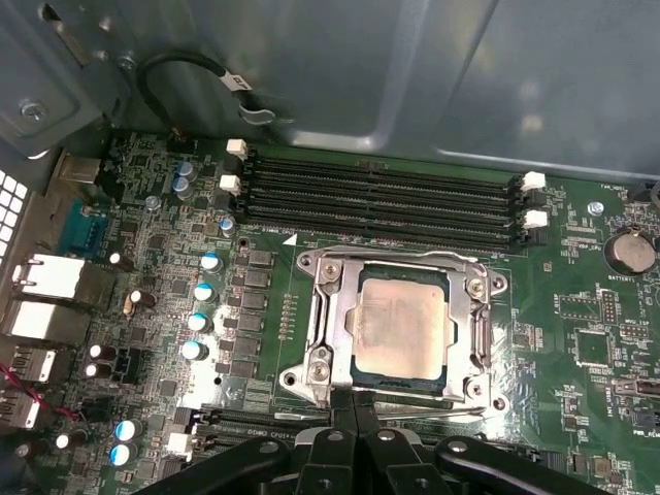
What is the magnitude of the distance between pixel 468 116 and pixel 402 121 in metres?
0.030

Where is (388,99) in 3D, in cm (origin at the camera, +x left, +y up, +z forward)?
(-2.7, 6.8, 18.2)

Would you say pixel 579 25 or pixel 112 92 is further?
pixel 112 92

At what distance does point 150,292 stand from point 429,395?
13.7cm

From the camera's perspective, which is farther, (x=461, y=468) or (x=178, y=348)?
(x=178, y=348)

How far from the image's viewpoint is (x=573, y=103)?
168 millimetres

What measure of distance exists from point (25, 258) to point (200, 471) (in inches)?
5.18

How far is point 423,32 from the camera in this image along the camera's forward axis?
145mm

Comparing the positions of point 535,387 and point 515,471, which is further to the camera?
point 535,387

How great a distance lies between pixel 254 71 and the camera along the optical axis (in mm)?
176

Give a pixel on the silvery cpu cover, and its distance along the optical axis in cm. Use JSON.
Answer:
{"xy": [332, 310], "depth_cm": 18.8}

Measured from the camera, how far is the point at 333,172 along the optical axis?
0.692ft

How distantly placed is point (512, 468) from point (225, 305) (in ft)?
0.443

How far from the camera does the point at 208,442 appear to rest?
163 mm

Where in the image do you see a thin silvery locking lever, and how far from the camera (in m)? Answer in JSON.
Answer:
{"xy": [452, 411], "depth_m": 0.178}

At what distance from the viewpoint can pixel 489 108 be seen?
177 millimetres

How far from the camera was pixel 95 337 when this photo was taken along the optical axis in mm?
187

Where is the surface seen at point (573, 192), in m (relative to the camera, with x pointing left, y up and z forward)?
(-0.130, 0.032, 0.215)

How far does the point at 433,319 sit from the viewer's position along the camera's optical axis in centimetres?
18.5
